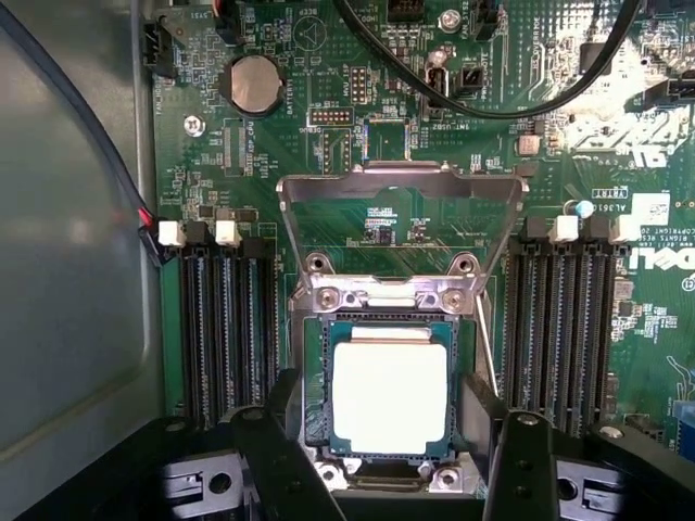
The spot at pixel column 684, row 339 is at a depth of 16 cm.
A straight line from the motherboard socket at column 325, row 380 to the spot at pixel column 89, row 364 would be 8 cm long.
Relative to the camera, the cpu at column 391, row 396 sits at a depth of 16 cm.
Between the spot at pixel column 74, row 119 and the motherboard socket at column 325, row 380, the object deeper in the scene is the motherboard socket at column 325, row 380.
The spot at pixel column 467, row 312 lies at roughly 16 cm from the camera.
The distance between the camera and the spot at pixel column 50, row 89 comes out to 12 cm.
